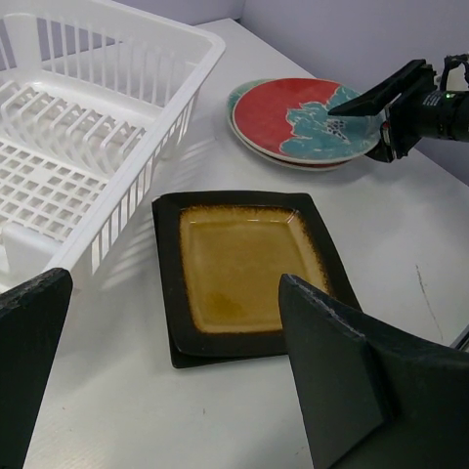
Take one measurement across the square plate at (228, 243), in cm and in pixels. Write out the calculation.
Actual span: about 20.1 cm
Opposite edges: (162, 282), (339, 259)
Span in the image = sqrt((339 - 162)^2 + (282 - 259)^2) = 178 px
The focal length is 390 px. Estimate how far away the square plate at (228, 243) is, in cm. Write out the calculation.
Distance from the camera = focal length * actual span / span in the image = 390 * 20.1 / 178 = 44.0 cm
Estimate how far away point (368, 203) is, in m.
0.536
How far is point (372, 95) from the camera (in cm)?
48.9
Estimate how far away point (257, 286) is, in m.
0.412
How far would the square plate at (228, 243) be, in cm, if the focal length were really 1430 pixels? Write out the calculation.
Distance from the camera = focal length * actual span / span in the image = 1430 * 20.1 / 178 = 161.5 cm
